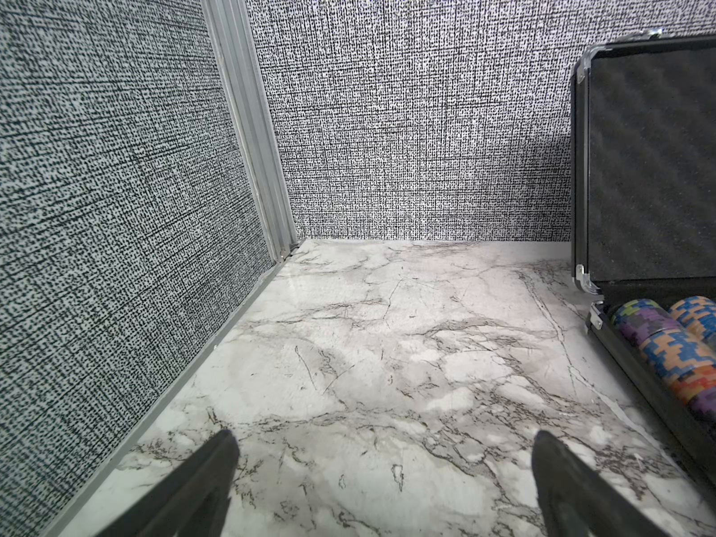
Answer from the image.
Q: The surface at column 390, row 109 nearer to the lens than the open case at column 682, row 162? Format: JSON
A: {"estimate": false}
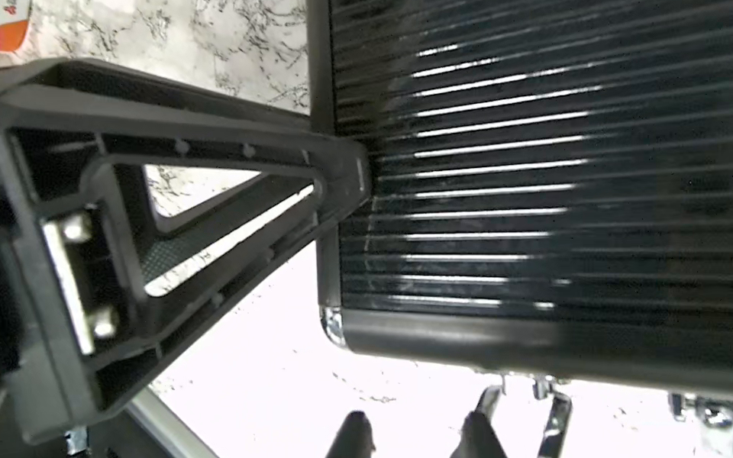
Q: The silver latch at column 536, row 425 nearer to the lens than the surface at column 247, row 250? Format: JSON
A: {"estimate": false}
